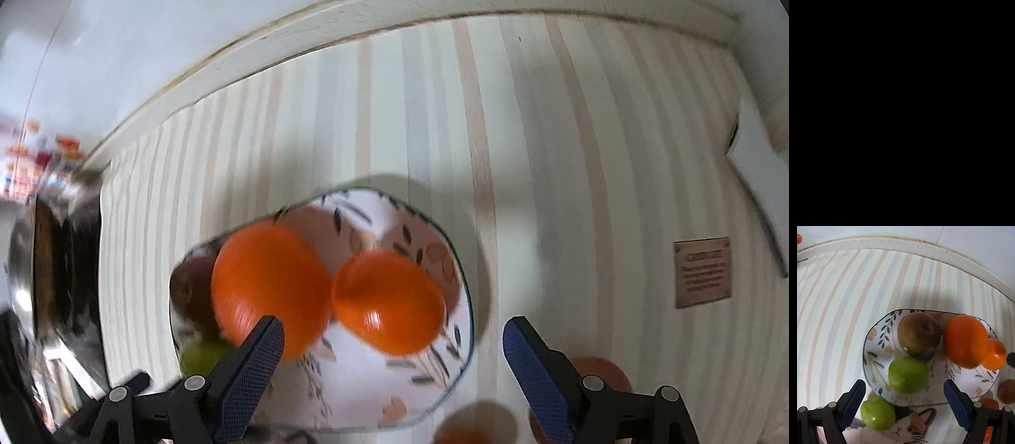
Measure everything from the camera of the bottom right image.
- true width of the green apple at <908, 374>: 0.056m
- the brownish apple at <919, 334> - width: 0.061m
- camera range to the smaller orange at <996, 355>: 0.162m
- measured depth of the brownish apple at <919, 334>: 0.145m
